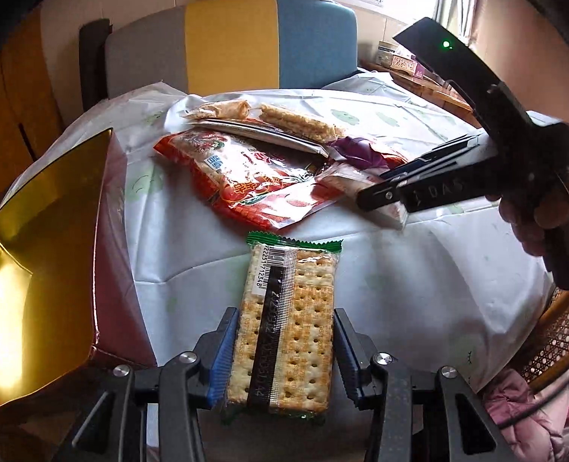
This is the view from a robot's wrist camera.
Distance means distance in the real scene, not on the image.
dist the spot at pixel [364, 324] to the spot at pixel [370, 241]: 6.6 centimeters
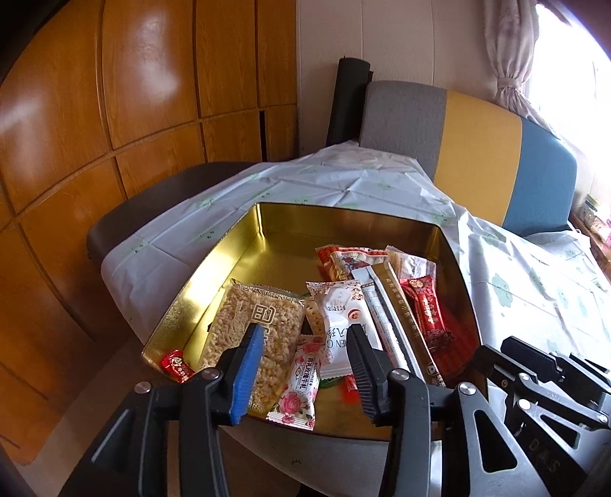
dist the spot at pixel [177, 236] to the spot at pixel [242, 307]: 27.3 centimeters
